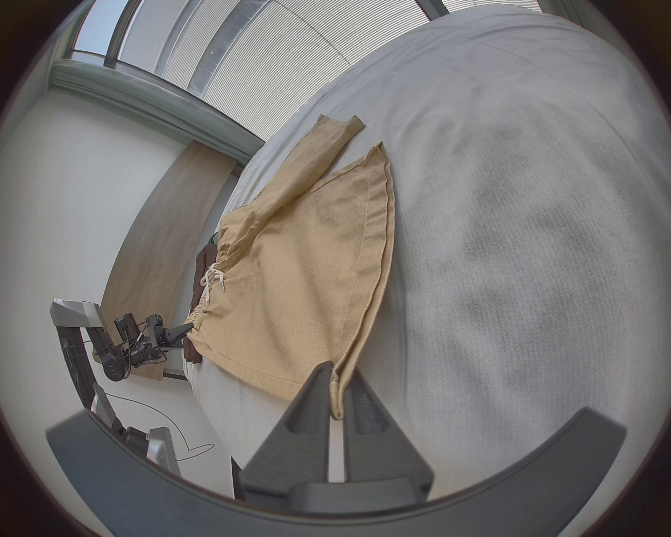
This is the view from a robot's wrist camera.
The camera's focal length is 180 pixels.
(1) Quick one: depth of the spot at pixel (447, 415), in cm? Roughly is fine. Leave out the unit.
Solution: 7
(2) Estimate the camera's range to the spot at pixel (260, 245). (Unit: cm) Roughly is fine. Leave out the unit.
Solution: 28
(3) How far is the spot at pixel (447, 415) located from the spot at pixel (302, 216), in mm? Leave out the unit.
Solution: 242
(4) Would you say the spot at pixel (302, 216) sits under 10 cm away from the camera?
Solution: No
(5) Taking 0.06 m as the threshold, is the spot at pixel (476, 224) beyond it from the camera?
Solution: Yes
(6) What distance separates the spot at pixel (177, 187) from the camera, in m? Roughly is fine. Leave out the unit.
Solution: 0.84
